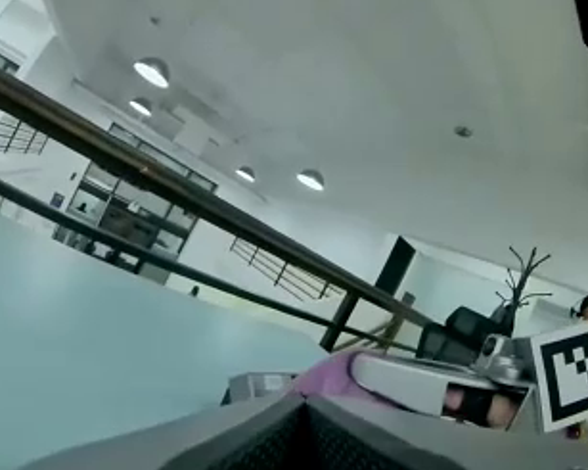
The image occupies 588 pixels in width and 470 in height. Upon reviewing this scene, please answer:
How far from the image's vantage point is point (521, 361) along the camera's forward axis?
162 mm

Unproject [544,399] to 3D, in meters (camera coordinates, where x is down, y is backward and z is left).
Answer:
(0.103, -0.128, -0.155)

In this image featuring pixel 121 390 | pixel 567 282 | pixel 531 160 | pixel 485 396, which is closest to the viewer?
pixel 485 396

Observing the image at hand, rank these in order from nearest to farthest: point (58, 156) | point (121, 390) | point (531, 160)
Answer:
point (121, 390) < point (531, 160) < point (58, 156)

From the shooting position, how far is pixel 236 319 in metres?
0.765

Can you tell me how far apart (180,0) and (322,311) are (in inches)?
169.62

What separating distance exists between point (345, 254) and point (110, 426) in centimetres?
547.8

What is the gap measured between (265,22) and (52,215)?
11.695 ft

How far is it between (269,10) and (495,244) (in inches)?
162.55

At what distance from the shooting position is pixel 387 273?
5299mm

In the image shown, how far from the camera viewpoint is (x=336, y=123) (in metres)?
4.387

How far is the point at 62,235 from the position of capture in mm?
5600

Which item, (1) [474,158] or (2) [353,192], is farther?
(2) [353,192]

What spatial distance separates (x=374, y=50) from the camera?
2.879m

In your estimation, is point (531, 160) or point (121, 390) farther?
point (531, 160)

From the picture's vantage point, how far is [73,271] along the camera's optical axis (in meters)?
0.476

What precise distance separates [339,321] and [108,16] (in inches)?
202.95

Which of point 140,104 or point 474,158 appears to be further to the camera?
point 140,104

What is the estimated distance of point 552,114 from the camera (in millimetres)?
2327

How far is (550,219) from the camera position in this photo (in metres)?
2.956

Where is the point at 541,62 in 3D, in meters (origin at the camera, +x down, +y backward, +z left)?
(-1.637, -1.932, -2.281)

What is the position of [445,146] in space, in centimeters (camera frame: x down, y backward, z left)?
(-128.3, -375.9, -216.6)

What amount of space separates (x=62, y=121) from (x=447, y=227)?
4.470 metres
